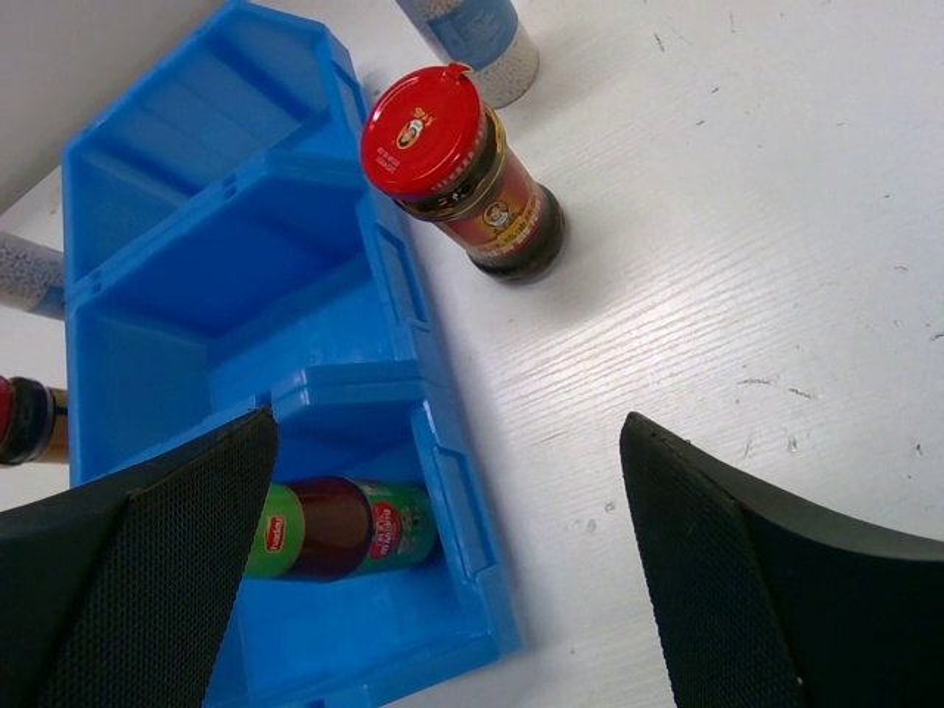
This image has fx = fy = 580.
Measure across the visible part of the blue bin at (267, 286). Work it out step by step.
Real size ~ 25.3 cm
Edge pixels: (70, 420), (434, 319)
Size in the image = sqrt((434 - 70)**2 + (420 - 319)**2) = 378 px
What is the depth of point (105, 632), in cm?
8.1
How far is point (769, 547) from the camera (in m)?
0.08
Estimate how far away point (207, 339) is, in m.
0.50
